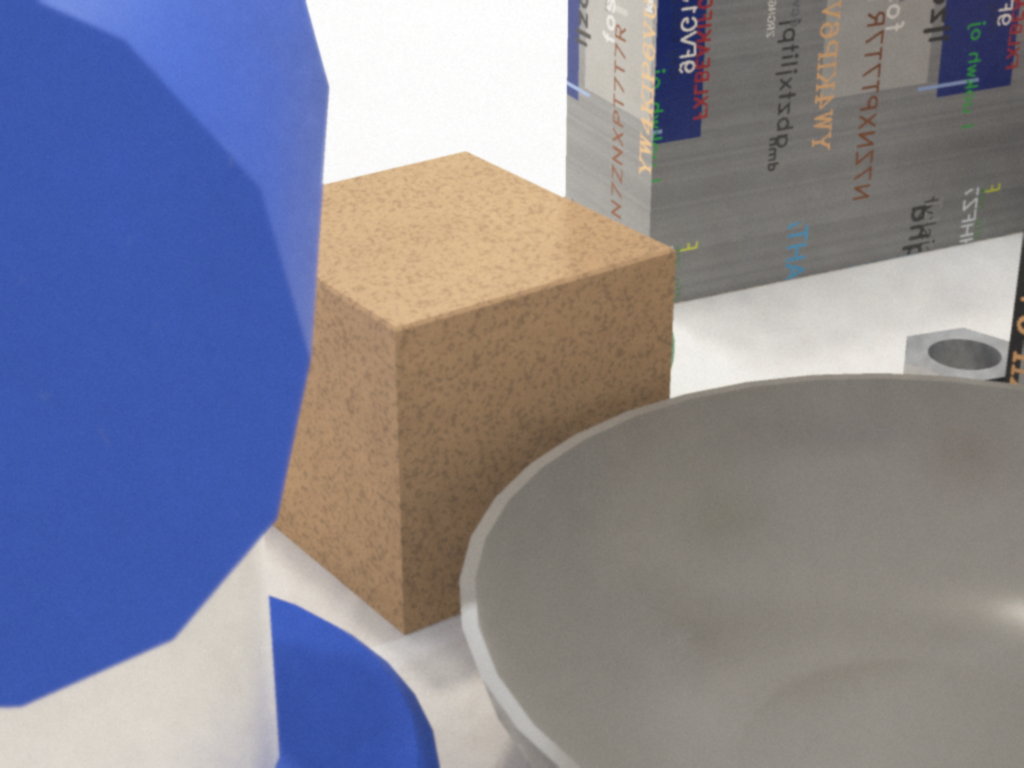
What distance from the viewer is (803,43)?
58.6 centimetres

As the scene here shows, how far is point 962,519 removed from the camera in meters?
0.44

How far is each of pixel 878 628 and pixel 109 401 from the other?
9.32 inches

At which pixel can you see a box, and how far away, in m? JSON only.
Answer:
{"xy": [457, 365], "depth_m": 0.415}

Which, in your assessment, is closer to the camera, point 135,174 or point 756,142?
point 135,174

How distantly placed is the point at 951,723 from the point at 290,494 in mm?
167

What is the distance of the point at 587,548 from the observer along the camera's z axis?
0.42 m

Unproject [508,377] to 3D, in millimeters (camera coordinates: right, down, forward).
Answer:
(-1, -1, 425)

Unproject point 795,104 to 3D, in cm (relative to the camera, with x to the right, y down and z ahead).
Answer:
(8.8, -8.7, 59.4)

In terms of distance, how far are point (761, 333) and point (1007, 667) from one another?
7.39 inches

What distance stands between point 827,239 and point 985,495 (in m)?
0.19

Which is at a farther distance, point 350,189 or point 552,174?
point 552,174

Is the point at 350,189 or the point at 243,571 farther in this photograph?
the point at 350,189

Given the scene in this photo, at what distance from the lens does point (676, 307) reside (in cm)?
60.3

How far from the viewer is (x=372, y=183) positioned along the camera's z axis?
48.0 centimetres

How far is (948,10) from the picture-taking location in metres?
0.61

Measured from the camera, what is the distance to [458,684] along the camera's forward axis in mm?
419

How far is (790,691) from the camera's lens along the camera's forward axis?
1.344ft
